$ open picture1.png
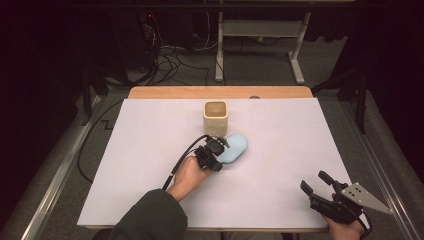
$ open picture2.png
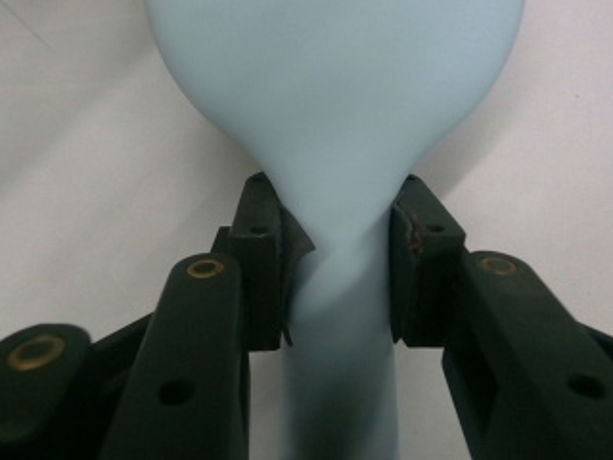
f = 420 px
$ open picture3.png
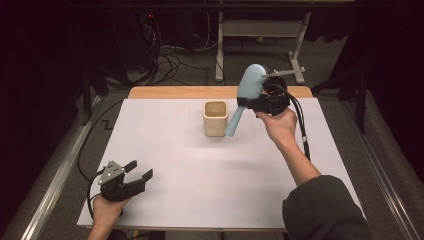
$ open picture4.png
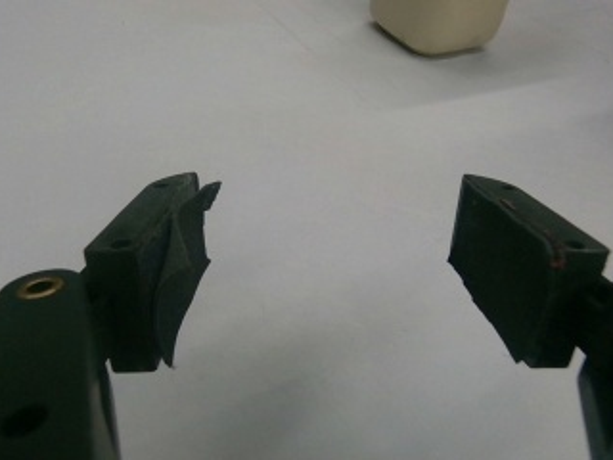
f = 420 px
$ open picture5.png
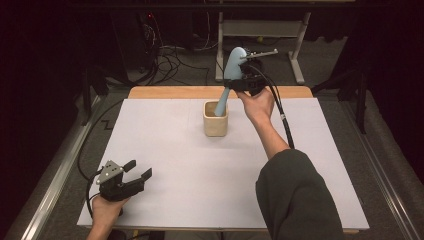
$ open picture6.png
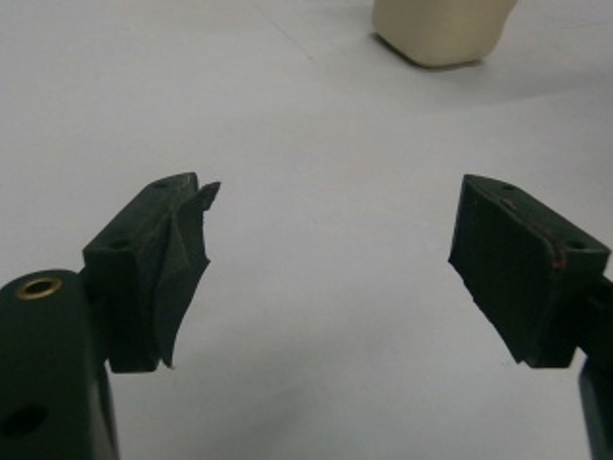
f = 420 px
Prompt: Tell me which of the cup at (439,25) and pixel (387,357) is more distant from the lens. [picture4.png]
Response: The cup at (439,25)

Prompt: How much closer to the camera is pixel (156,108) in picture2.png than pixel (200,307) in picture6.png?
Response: 4.3 cm

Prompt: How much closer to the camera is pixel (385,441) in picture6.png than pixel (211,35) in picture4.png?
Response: 16.5 cm

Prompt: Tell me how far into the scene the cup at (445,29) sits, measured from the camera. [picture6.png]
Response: Around 28.0 cm

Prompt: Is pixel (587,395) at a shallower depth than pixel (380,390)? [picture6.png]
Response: Yes

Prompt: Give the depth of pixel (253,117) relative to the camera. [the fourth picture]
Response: Around 23.0 cm

